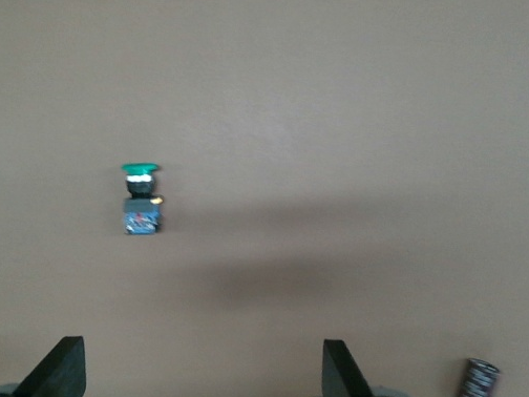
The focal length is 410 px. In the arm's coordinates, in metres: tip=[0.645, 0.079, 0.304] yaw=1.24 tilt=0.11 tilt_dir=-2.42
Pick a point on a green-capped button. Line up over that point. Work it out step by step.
Green-capped button: pixel (140, 195)
Where the gripper would land: (247, 237)
Error right in the picture: about -0.117 m
Error up in the picture: about 0.050 m
Picture right, in the arm's axes = (cos(yaw), sin(yaw)) = (cos(1.24), sin(1.24)) = (0.325, 0.946)
Picture up, in the arm's axes = (-sin(yaw), cos(yaw)) = (-0.946, 0.325)
Move = error right * picture right + error up * picture up = -0.117 * (0.325, 0.946) + 0.050 * (-0.946, 0.325) = (-0.085, -0.094) m
Target = tip + move = (0.645, 0.079) + (-0.085, -0.094) = (0.560, -0.015) m
Distance to move = sqrt((-0.085)^2 + (-0.094)^2) = 0.127 m
Lined up before moving (within 0.02 m)? 0.127 >= 0.02, so no
